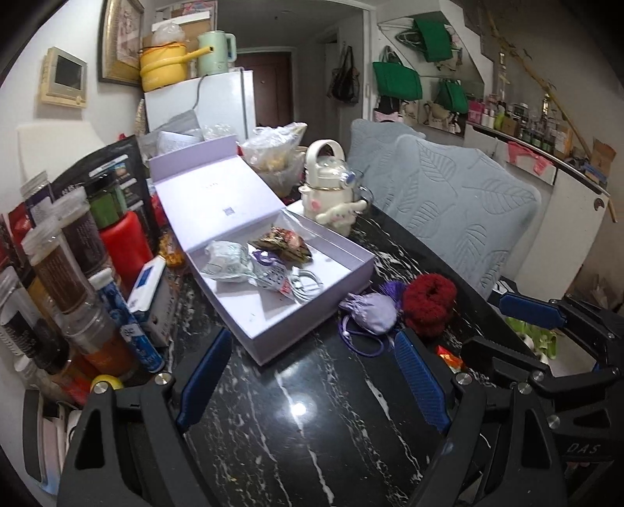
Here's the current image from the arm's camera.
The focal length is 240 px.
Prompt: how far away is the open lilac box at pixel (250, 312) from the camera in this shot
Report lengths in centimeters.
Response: 33.9 cm.

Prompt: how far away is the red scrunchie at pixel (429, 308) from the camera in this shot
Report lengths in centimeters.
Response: 28.2 cm.

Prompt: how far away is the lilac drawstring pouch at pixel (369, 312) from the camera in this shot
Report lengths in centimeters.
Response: 30.1 cm.

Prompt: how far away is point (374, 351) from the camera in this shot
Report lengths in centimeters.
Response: 28.8 cm.

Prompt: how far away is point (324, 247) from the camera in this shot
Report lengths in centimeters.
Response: 43.9 cm.

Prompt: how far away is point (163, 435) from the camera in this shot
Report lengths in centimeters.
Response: 4.5 cm.

